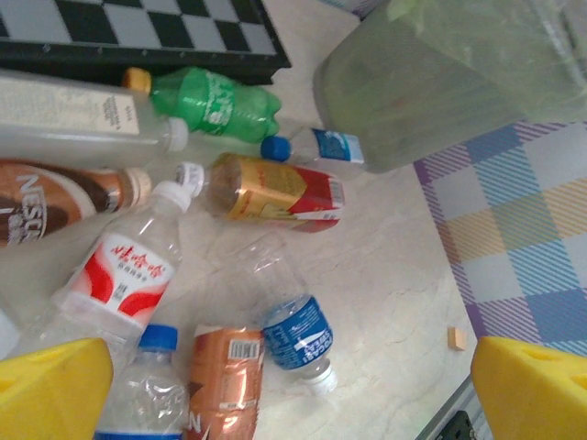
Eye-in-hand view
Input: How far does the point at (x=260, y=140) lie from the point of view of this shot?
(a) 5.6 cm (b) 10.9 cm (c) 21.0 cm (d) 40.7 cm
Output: d
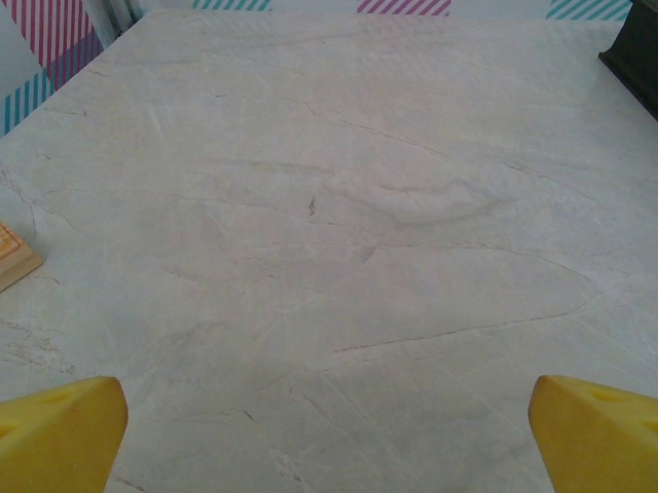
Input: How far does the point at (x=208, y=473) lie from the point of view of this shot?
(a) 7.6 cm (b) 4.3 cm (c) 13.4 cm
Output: c
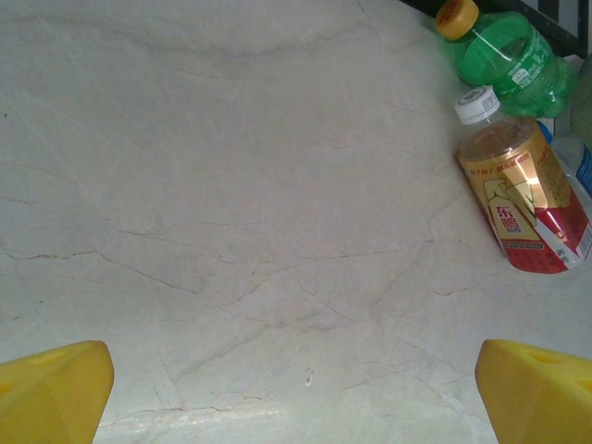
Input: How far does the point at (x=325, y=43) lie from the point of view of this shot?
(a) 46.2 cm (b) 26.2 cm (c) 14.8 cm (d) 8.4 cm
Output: b
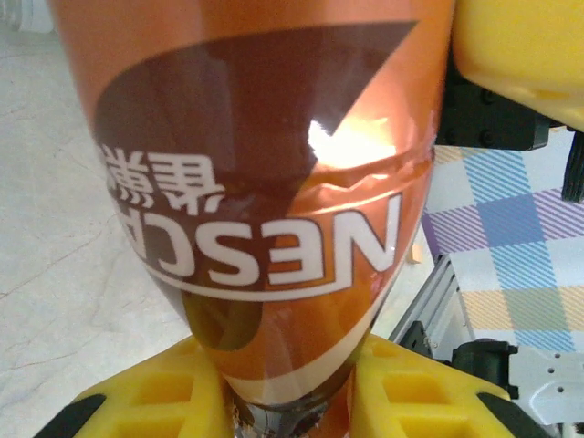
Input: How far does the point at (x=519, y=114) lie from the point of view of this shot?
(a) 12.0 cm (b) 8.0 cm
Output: a
